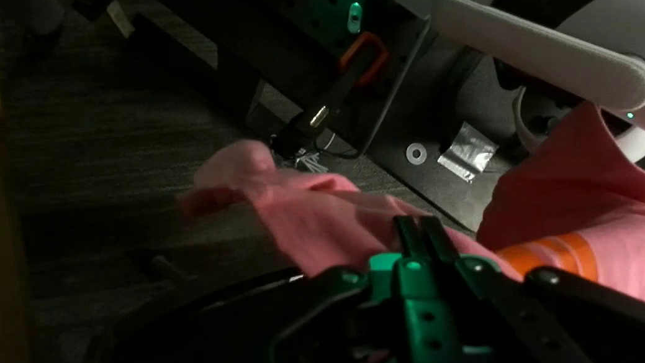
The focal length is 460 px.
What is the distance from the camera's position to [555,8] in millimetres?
227

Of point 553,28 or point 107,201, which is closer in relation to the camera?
point 553,28

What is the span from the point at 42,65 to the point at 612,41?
1.211 metres

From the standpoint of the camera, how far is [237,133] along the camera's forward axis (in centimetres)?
119.5

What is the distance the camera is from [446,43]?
1.337ft

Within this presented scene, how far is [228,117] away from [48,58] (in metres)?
0.436

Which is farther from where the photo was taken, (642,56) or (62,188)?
(62,188)

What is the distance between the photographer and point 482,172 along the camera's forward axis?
1.350 feet

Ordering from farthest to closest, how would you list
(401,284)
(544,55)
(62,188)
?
(62,188) > (544,55) > (401,284)

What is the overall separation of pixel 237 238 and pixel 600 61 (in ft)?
3.514

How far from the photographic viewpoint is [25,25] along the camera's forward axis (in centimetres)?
100.6

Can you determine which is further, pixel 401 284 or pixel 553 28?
pixel 553 28

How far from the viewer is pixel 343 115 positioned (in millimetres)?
379

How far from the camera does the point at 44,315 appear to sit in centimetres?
109.9

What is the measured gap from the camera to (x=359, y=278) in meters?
0.120

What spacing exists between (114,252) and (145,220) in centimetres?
10.5

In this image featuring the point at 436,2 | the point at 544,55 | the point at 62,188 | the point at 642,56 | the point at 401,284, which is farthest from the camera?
the point at 62,188

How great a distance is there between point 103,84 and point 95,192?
26.4 cm

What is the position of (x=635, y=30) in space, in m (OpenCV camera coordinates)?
(0.148, -0.071, 0.212)

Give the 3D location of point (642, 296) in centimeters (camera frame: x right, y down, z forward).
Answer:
(12.8, 4.6, 17.9)

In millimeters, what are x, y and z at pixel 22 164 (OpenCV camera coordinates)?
(-706, -40, 1095)

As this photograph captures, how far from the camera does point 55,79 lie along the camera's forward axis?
110.6 centimetres

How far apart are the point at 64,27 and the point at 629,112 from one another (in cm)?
121.5
